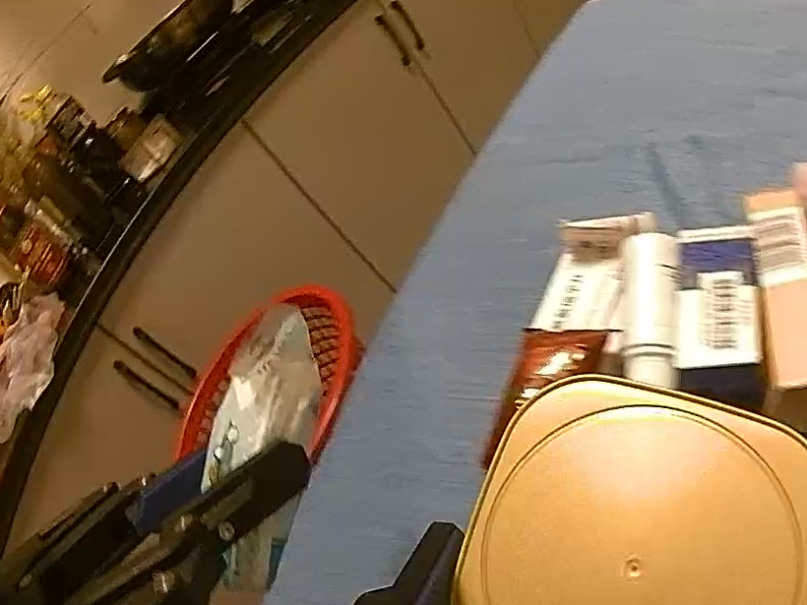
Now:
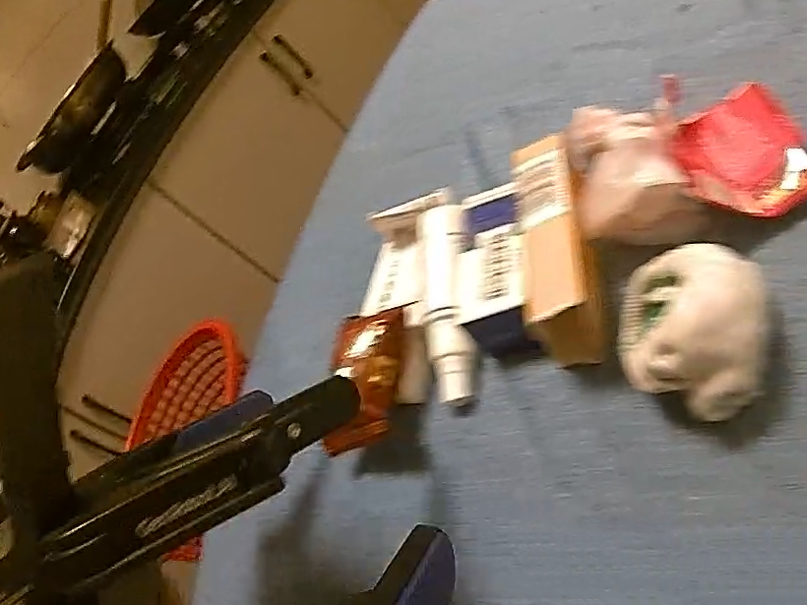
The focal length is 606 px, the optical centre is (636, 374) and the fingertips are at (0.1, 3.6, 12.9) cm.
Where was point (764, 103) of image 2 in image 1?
out of view
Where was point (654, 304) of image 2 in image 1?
out of view
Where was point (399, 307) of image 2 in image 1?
[594, 331]
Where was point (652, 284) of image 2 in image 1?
out of view
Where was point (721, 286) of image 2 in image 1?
out of view
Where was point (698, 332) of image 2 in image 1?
out of view
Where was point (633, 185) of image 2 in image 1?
out of view
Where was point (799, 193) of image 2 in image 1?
out of view
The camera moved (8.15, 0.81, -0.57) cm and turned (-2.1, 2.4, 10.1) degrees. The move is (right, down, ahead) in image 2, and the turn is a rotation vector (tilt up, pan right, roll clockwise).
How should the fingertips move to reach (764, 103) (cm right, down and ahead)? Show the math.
Match in image 1: out of view, so can't triangulate
Estimated depth ≈ 27.4 cm
Right of the camera ≈ 6.3 cm
Down from the camera ≈ -13.4 cm
From the fingertips = (right, down, depth) - fingertips = (6.3, -13.4, 27.4) - (0.1, 3.6, 12.9) = (6.2, -17.0, 14.5) cm
Between the fingers? no
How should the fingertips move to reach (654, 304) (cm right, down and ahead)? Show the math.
Match in image 1: out of view, so can't triangulate
Estimated depth ≈ 23.7 cm
Right of the camera = (x - centre x) × depth / focal length = (654 - 636) × 23.7 / 606 = 0.7 cm
Down from the camera = (y - centre y) × depth / focal length = (304 - 374) × 23.7 / 606 = -2.7 cm
From the fingertips = (right, down, depth) - fingertips = (0.7, -2.7, 23.7) - (0.1, 3.6, 12.9) = (0.6, -6.3, 10.8) cm
Between the fingers? no
